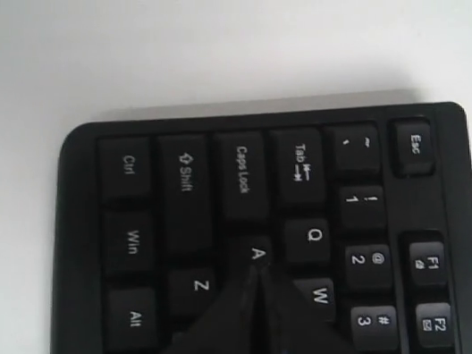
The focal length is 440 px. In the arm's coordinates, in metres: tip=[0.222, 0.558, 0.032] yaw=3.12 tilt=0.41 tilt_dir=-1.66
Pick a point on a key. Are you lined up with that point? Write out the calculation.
Key: at (256, 253)
Where the gripper would land: (252, 295)
Gap right in the picture: about 0.001 m
Gap up in the picture: about 0.017 m
Picture right, in the arm's axes = (cos(yaw), sin(yaw)) = (cos(3.12), sin(3.12)) = (-1.000, 0.022)
Picture up, in the arm's axes = (-sin(yaw), cos(yaw)) = (-0.022, -1.000)
Move = gap right * picture right + gap up * picture up = 0.001 * (-1.000, 0.022) + 0.017 * (-0.022, -1.000) = (-0.001, -0.017) m
Goal = tip + move = (0.222, 0.558) + (-0.001, -0.017) = (0.221, 0.541) m
Distance to move = sqrt((-0.001)^2 + (-0.017)^2) = 0.017 m
Lined up (within 0.02 m)? 0.017 < 0.02, so yes
